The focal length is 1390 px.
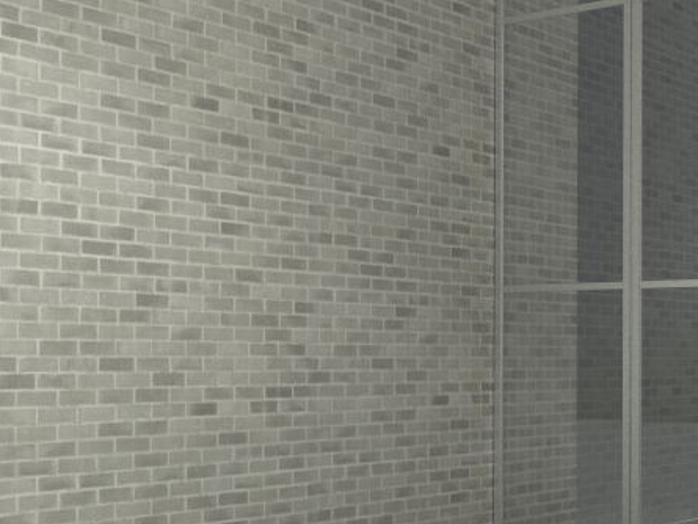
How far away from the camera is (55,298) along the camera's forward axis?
7.03 m

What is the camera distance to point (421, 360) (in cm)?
965

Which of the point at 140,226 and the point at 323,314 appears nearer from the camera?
the point at 140,226

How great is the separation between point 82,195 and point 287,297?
175 cm

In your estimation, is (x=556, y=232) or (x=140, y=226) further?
(x=556, y=232)

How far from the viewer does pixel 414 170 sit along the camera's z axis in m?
9.66

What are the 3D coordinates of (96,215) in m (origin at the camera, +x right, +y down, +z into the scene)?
(-1.33, -0.25, 7.28)

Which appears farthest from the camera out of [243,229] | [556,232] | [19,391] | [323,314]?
[556,232]

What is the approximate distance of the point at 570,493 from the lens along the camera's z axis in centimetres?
998

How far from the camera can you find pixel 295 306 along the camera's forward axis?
8583 millimetres

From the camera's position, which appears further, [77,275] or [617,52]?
[617,52]

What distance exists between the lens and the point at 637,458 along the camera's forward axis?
9.67 m

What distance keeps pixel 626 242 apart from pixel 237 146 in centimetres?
308

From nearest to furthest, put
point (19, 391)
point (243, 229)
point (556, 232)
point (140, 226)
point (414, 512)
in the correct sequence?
point (19, 391), point (140, 226), point (243, 229), point (414, 512), point (556, 232)

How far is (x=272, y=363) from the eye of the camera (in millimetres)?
8379

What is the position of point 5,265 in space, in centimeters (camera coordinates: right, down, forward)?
(-170, 2, 678)

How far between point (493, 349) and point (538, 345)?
369mm

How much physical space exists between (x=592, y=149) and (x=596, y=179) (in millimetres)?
215

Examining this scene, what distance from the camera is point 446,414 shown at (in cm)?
988

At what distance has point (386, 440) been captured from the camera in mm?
9296

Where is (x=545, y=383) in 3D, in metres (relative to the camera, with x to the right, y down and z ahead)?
(1.40, 0.88, 10.15)

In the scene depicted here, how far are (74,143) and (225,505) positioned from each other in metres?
2.30

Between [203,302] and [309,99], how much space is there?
5.29 ft
